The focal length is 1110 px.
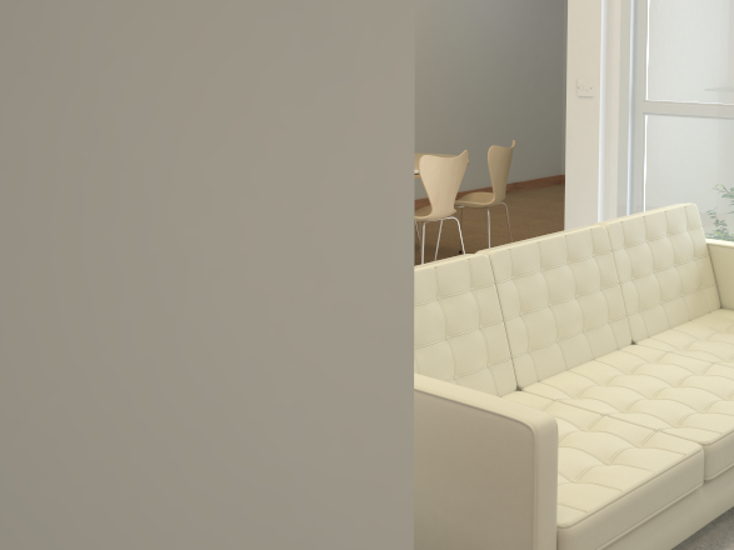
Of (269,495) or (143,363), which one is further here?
(269,495)

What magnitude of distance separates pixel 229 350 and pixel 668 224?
16.0 ft

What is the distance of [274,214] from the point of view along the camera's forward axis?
0.22 metres

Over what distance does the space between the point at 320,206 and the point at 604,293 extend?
14.3ft

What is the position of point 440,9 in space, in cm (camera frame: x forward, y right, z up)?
(1039, 71, 254)

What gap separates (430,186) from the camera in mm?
7328

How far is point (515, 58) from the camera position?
37.2 feet

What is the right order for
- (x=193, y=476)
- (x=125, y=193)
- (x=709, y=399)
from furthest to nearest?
(x=709, y=399), (x=193, y=476), (x=125, y=193)

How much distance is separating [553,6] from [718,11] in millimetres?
5429

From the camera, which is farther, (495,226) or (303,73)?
(495,226)

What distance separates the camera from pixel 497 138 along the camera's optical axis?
11311 millimetres

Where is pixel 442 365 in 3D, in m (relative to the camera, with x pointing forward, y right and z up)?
(3.75, 0.25, -0.30)

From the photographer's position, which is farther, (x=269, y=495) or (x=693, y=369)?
(x=693, y=369)

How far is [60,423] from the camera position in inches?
7.7

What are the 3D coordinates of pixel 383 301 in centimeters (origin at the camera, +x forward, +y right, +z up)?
(25, 0, -1)

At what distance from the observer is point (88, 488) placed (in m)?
0.20

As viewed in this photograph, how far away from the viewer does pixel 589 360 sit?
434 cm

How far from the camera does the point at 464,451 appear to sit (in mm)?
3031

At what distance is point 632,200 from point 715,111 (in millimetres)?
822

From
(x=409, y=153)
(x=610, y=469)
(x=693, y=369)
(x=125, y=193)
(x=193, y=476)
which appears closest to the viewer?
(x=125, y=193)

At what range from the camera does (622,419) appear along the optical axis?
3738 mm

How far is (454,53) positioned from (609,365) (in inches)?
268

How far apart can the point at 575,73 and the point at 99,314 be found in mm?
7081
